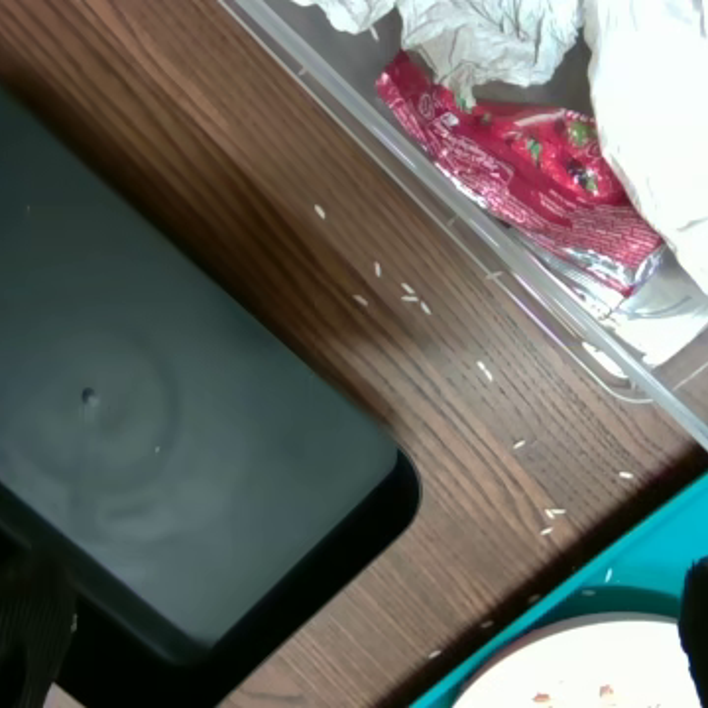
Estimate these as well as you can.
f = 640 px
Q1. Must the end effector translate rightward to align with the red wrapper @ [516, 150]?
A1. yes

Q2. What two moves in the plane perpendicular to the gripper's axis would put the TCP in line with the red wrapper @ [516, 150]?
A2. right: 5.1cm and up: 3.7cm

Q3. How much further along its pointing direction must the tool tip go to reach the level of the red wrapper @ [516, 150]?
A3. 17.3cm

